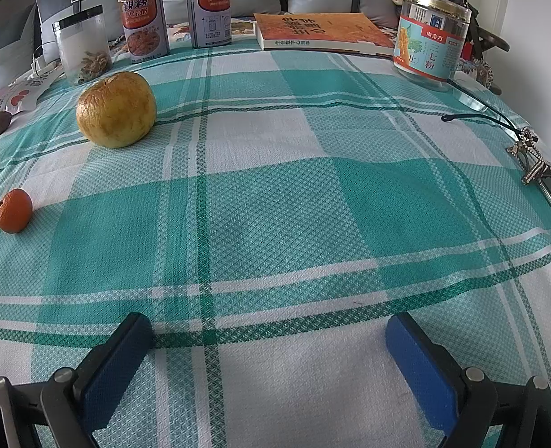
| distance from the point at <306, 413> to the point at <54, 344> (inches) | 4.7 |
| range to the point at <493, 191> (inches) | 6.4 |
| the point at <54, 344> camera depth (inches) | 3.6 |
| distance between the point at <316, 128> and the point at <102, 262> (inches) | 6.5 |
| depth of the point at <316, 128> (inches) | 7.6 |
| the point at <306, 413> observed depth (inches) | 3.3 |
| the point at <102, 262> z-depth (inches) | 4.8 |
| the point at <159, 267> vs the point at <448, 370> nearer camera | point at <448, 370> |
